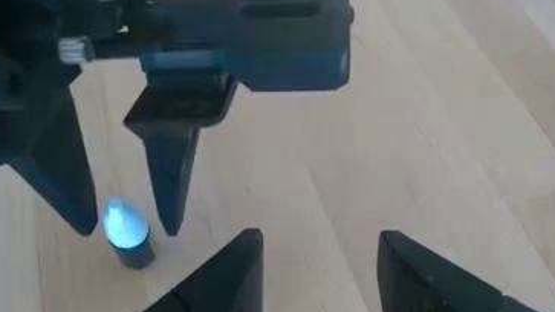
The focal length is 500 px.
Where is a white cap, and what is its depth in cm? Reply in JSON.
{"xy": [124, 224], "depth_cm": 21.8}
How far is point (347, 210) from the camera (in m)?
0.256
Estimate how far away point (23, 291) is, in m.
0.227
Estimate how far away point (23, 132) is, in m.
0.121
